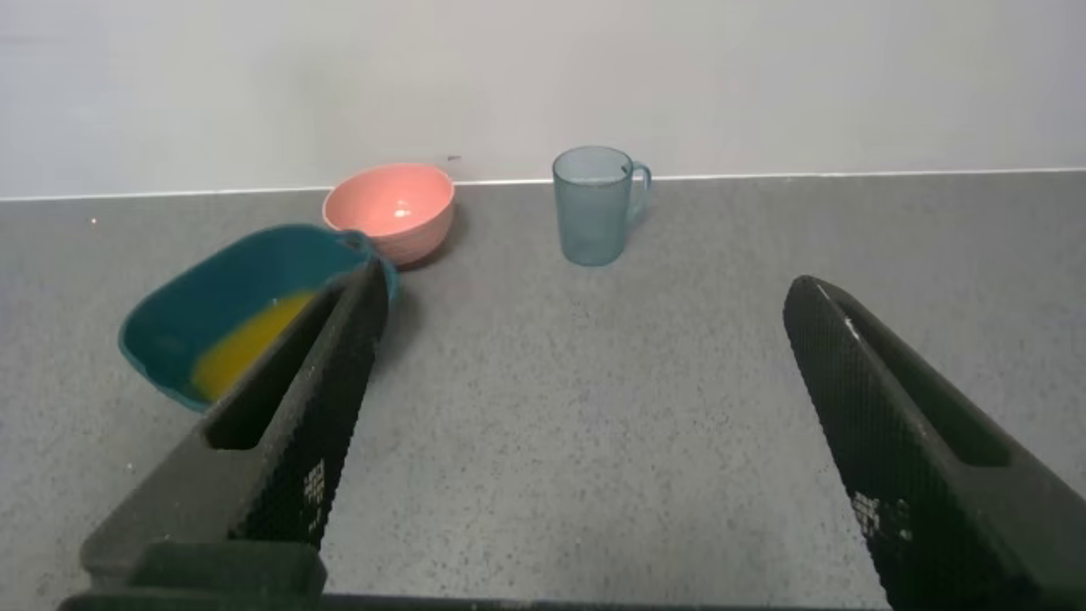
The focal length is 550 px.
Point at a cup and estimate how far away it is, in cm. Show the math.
Location: (594, 206)
Endpoints: (601, 146), (601, 265)
Span in pixels = 265 - 146 = 119 px
Real span ≈ 13.1 cm
Distance from the camera = focal length * real span / span in pixels = 550 * 13.1 / 119 = 60.5 cm
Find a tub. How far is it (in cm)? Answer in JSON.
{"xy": [170, 314], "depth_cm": 52.1}
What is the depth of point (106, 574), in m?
0.061
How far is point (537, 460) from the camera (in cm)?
45.2
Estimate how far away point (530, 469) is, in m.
0.447
